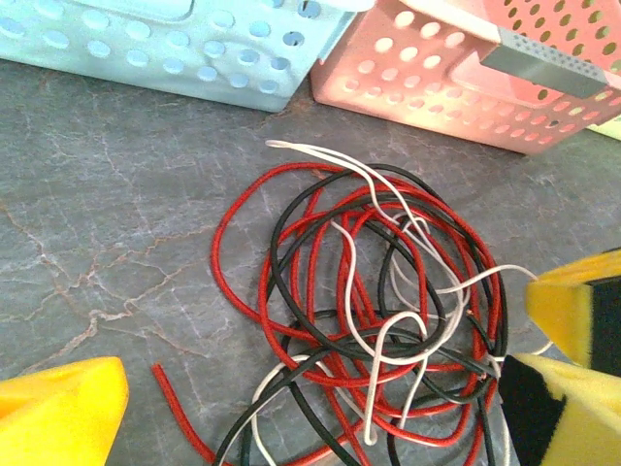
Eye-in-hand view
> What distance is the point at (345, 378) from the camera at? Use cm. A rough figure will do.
15
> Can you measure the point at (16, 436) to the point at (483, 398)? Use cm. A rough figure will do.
20
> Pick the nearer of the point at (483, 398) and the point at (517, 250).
point at (483, 398)
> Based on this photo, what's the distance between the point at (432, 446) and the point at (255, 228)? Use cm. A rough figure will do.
13
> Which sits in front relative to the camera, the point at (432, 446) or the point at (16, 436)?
point at (16, 436)
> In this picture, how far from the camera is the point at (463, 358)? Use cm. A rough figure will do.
18
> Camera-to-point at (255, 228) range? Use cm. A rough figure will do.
18
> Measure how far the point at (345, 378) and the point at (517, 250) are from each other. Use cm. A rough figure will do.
17
